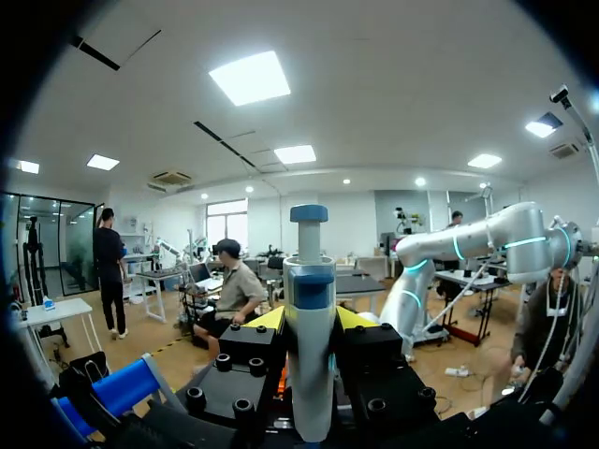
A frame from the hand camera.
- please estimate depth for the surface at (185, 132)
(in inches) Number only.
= 75.9
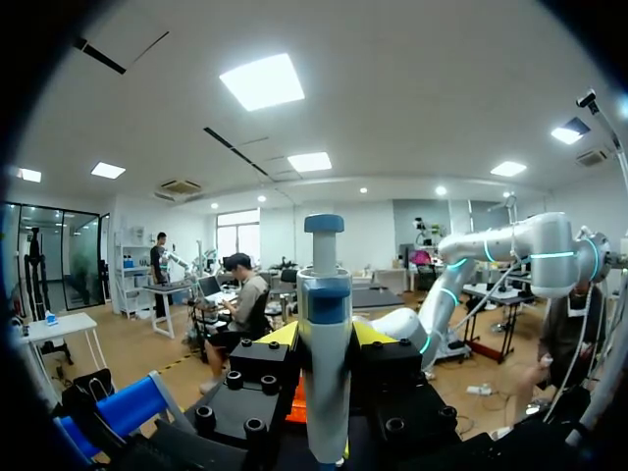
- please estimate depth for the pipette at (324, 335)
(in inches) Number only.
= 3.0
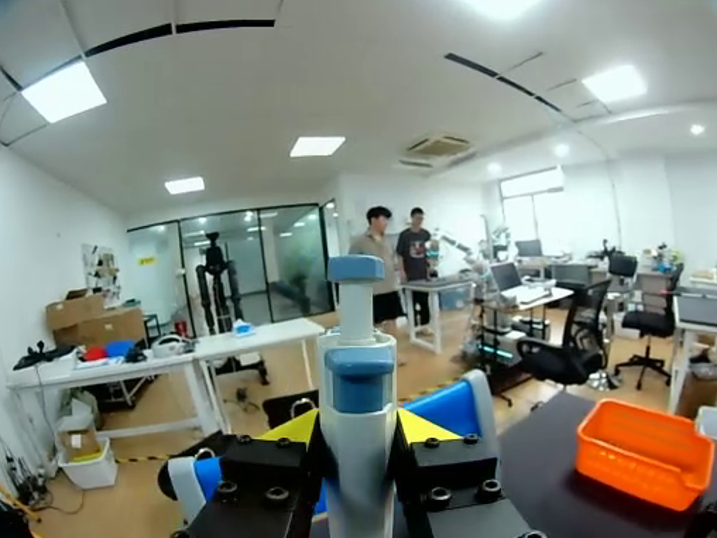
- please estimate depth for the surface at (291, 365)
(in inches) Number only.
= 128.8
